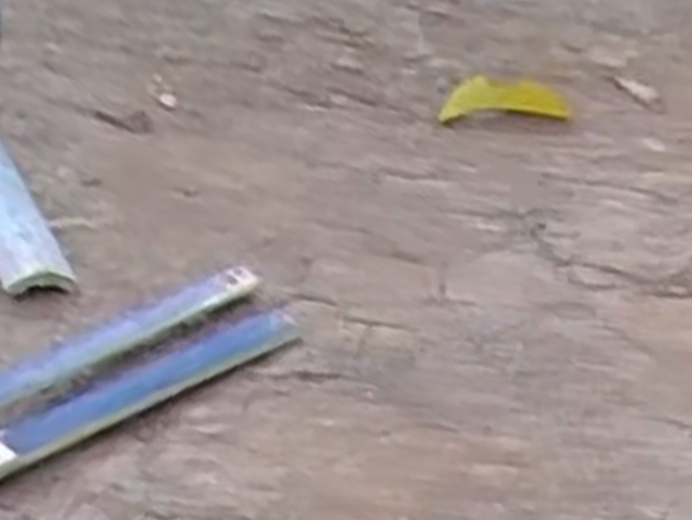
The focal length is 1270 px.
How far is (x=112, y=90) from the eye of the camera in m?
1.036

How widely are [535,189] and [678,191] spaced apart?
0.105m

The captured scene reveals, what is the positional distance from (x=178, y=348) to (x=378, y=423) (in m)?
0.135

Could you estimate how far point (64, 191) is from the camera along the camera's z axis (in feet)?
3.000

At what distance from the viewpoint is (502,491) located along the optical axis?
2.164 feet

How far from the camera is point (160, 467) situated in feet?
2.272

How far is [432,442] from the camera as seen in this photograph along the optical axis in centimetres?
69.1

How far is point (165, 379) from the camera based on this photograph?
73.8 centimetres

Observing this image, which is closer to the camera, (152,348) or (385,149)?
(152,348)

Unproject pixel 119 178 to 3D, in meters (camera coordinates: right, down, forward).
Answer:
(-0.159, -0.057, 0.916)

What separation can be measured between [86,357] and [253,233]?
16.2 centimetres

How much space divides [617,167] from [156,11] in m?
0.435

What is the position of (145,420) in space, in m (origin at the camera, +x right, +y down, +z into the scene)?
(-0.113, 0.090, 0.725)

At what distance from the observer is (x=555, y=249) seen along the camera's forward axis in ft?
2.774

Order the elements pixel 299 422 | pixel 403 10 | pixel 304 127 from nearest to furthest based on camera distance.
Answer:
pixel 299 422
pixel 304 127
pixel 403 10

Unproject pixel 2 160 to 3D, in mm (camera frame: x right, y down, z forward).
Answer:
(-239, -69, 912)

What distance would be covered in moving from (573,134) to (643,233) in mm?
172

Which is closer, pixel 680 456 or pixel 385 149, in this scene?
pixel 680 456

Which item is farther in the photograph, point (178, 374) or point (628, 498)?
point (178, 374)

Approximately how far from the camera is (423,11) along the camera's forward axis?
1141 mm

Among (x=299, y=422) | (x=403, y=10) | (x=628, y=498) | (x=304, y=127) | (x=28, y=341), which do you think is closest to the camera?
(x=628, y=498)

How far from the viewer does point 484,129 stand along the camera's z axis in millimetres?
1019

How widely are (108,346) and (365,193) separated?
237 mm
